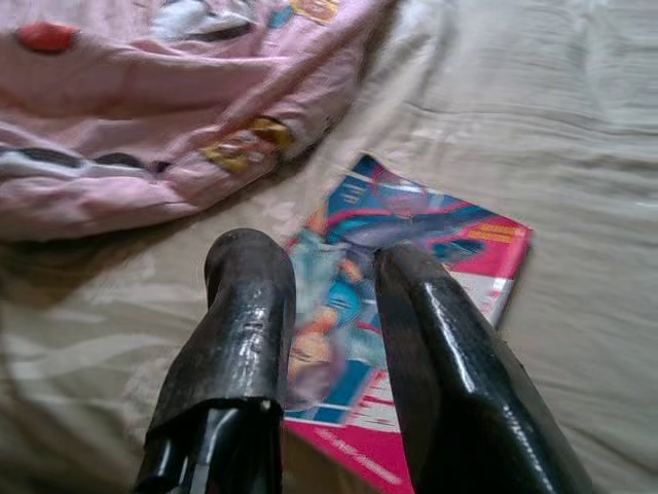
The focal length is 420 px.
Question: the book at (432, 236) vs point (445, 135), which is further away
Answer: Point (445, 135)

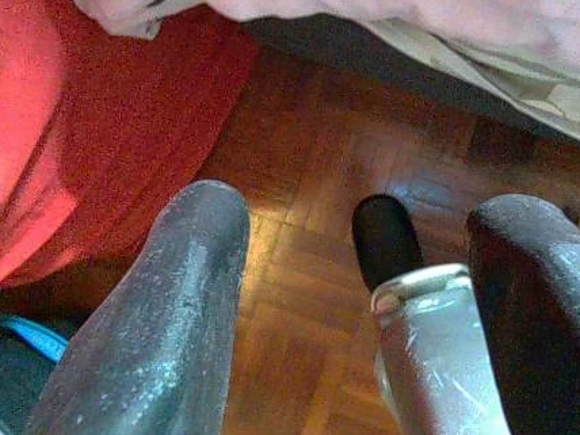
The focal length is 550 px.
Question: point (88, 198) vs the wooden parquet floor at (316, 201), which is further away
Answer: The wooden parquet floor at (316, 201)

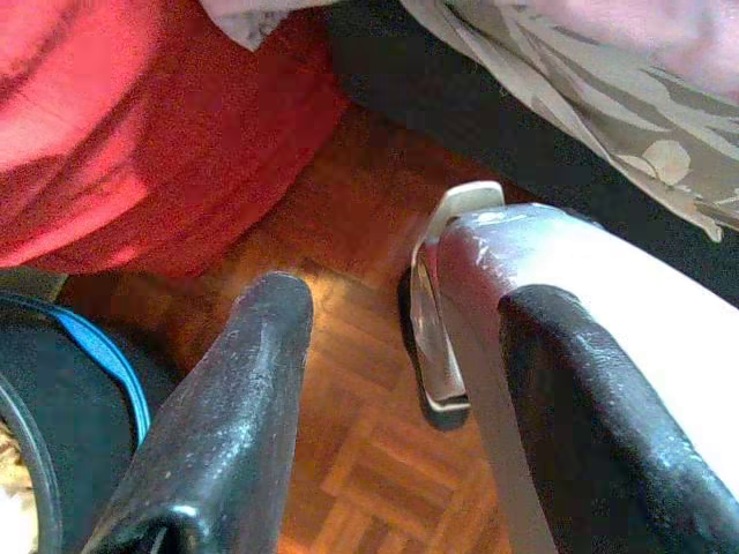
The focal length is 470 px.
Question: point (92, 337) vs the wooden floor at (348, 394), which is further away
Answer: The wooden floor at (348, 394)

